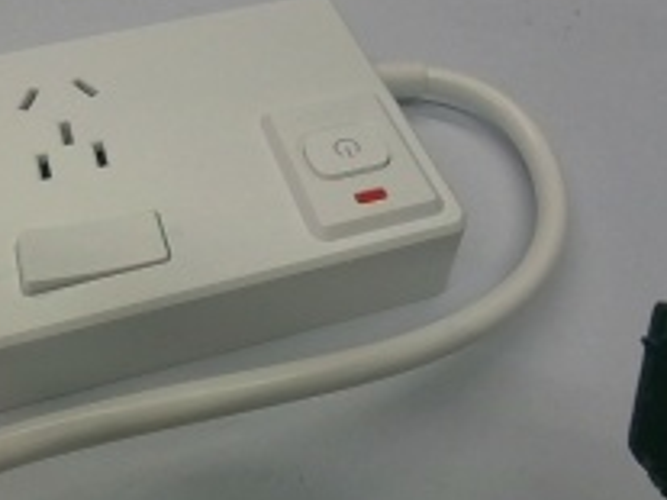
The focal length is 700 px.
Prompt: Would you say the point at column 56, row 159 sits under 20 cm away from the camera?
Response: yes

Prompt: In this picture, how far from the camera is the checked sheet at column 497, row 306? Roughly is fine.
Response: I can't answer that: there isn't a checked sheet in the photo.

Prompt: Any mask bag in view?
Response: no

